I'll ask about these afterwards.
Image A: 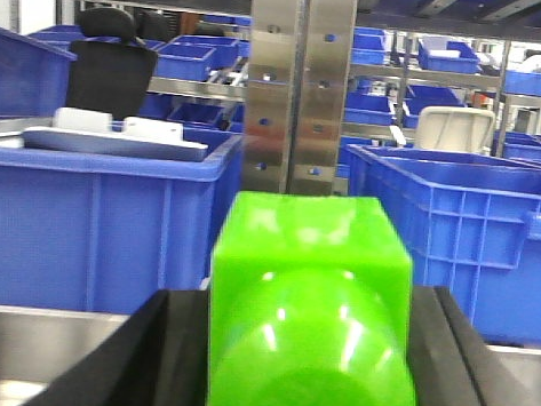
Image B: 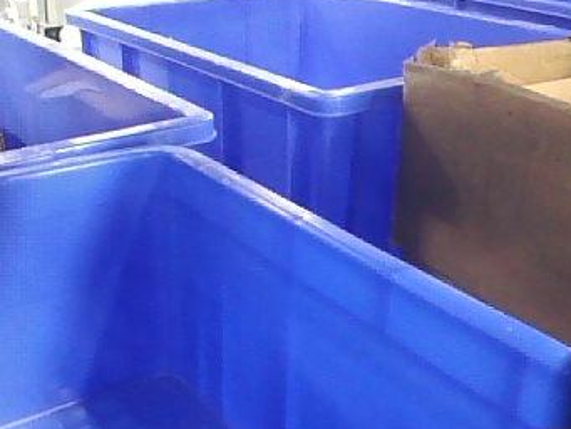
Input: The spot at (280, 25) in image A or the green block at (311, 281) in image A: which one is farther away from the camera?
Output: spot at (280, 25) in image A
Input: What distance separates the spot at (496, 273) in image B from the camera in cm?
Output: 56.6
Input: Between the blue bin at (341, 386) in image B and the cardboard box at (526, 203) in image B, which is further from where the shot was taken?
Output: cardboard box
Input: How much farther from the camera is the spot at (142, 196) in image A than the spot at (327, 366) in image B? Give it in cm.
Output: 11.6
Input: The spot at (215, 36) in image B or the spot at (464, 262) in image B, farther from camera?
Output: spot at (215, 36) in image B
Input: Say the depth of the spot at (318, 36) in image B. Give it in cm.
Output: 104.0
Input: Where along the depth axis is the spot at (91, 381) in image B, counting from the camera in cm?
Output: 52.5
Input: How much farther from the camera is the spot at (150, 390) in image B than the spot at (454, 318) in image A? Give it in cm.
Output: 43.5
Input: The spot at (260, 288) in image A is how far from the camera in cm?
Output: 8.5
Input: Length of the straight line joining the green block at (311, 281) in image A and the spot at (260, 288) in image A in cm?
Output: 0.8
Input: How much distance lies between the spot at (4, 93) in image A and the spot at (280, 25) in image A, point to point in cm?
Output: 59.6
